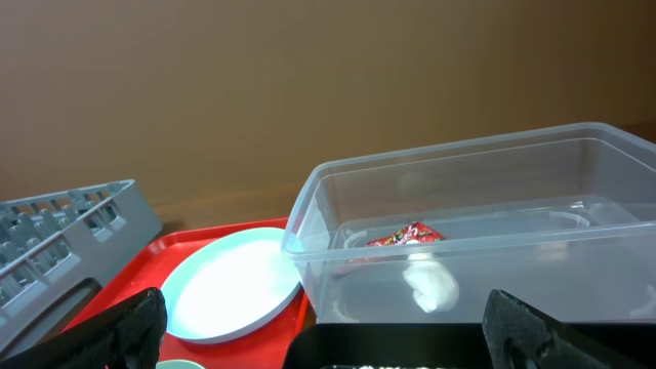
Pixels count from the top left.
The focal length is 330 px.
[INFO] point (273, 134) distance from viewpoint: 614 millimetres
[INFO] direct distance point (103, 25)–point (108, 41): 26 millimetres
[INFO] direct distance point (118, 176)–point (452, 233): 670 millimetres
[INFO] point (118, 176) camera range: 702 millimetres
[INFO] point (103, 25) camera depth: 565 millimetres
